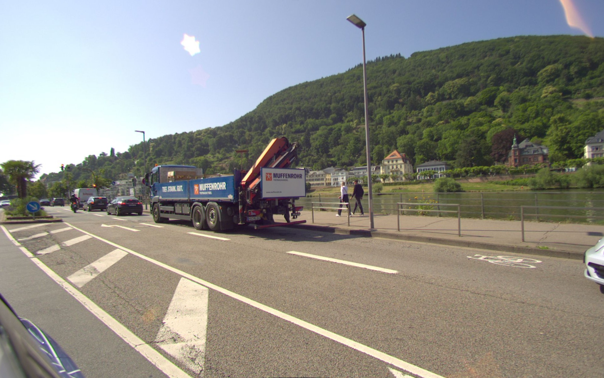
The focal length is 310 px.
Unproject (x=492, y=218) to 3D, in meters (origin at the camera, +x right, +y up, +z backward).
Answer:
(7.98, -1.21, -12.82)

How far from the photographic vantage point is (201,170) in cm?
1800

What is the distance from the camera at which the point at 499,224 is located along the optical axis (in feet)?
36.4

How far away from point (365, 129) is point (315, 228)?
4.08m

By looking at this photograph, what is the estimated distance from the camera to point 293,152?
11.2 m

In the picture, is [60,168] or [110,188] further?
[110,188]

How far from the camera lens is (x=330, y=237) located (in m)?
10.7

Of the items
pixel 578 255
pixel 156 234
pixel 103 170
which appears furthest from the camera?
pixel 103 170

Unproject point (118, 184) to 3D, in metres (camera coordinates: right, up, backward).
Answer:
(-29.77, 0.56, -52.10)

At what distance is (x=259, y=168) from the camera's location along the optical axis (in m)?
10.7

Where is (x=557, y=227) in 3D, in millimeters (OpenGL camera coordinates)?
(8335, -1223, -10037)

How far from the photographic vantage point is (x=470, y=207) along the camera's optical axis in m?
13.0

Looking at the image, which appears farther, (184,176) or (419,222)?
(184,176)

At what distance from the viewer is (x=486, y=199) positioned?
12.6 meters

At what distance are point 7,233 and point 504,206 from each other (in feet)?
65.6

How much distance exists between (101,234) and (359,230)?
9.82 meters

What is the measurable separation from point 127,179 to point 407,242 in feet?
142

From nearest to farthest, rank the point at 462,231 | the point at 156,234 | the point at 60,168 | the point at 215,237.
the point at 462,231 < the point at 215,237 < the point at 156,234 < the point at 60,168

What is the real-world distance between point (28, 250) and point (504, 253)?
1216 cm

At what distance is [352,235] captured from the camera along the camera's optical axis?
35.7ft

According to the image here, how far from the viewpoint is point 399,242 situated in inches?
368

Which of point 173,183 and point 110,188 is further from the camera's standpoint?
point 110,188

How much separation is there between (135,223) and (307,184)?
37.2 ft
